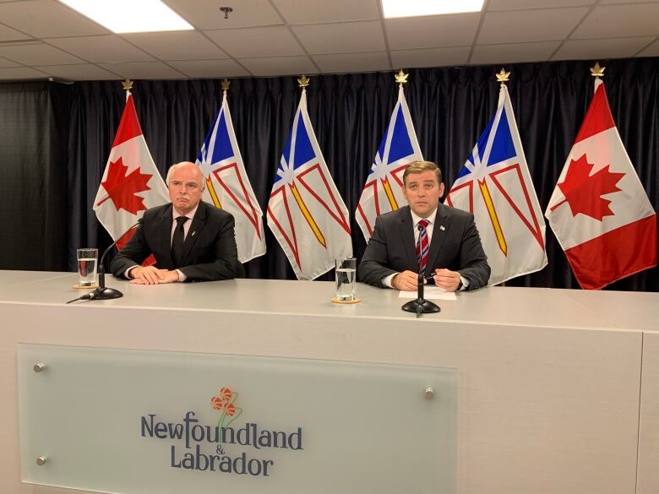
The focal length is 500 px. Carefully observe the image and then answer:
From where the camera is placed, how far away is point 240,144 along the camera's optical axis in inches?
188

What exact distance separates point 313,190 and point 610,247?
98.1 inches

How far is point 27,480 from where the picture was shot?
1.62m

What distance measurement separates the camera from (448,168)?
14.5 feet

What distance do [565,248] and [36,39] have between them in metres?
4.40

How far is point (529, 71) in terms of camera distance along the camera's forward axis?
13.8 ft

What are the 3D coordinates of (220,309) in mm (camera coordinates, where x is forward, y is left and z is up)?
(1507, 332, -190)

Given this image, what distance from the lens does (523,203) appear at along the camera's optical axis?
4.04m

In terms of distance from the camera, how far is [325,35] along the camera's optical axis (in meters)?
3.55

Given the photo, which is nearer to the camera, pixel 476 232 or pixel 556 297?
pixel 556 297

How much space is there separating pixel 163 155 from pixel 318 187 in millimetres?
1669

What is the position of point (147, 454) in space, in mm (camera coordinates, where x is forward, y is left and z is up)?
(1521, 558, -637)

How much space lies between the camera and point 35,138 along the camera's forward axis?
16.2ft

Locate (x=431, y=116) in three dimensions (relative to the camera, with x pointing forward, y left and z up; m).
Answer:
(4.45, -0.91, 1.17)

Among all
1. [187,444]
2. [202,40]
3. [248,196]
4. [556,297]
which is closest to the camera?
[187,444]

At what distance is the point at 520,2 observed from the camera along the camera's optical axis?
2.98 meters

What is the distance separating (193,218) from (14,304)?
113cm

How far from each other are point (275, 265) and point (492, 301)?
322cm

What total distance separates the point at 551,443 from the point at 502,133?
3288 mm

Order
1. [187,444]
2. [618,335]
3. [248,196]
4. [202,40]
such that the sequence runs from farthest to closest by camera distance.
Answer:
[248,196] → [202,40] → [187,444] → [618,335]

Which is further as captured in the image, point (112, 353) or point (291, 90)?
point (291, 90)

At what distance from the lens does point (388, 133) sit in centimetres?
434

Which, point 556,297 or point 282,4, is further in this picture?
point 282,4
